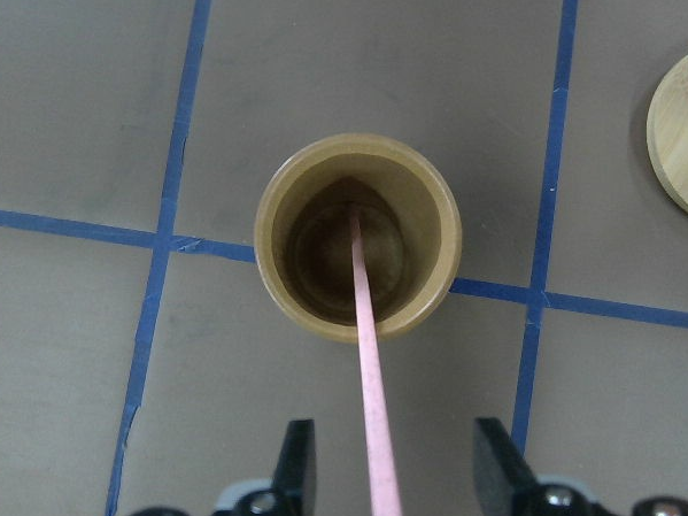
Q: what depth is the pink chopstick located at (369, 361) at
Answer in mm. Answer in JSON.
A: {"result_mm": 184}
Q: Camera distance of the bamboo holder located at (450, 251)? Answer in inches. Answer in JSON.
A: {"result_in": 8.2}
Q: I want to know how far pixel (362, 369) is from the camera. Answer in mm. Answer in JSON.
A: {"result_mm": 183}
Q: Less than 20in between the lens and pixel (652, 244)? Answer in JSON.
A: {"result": true}
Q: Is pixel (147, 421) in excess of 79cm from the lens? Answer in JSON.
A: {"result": false}
